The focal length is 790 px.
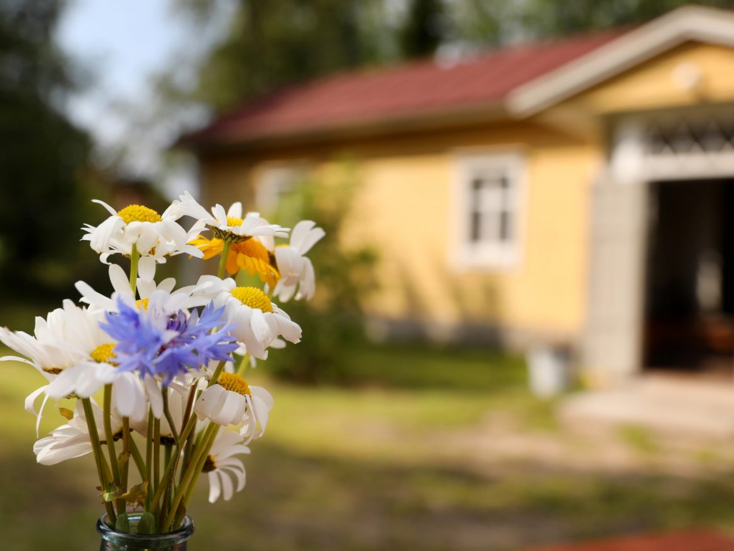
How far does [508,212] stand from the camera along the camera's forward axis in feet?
35.3

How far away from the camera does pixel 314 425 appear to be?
6.30m

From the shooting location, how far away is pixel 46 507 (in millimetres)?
4109

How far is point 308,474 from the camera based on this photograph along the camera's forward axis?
4.95 m

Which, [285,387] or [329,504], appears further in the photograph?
[285,387]

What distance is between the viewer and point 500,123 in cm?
1066

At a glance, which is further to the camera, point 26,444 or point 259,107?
point 259,107

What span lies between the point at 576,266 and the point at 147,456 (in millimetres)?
9590

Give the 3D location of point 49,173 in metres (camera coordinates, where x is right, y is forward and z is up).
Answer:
(-5.66, 14.28, 1.81)

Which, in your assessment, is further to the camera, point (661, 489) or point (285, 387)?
point (285, 387)

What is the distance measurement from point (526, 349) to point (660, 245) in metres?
2.99

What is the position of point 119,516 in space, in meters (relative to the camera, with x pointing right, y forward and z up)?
(-0.24, 0.79, -0.24)

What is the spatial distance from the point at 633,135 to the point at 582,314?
2.54m

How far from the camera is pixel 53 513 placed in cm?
402

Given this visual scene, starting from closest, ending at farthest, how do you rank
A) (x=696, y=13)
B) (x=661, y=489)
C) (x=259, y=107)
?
(x=661, y=489), (x=696, y=13), (x=259, y=107)

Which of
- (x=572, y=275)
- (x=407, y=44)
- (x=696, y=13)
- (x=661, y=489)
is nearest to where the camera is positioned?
(x=661, y=489)

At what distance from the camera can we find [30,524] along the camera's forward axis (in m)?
3.83

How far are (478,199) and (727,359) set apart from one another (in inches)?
151

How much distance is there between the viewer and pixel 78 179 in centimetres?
1548

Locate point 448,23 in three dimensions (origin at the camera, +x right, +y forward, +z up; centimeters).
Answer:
(279, 2693, 865)

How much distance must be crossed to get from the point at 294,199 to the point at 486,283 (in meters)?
3.88

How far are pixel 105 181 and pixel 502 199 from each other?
1377 cm

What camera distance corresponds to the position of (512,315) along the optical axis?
10.6 m
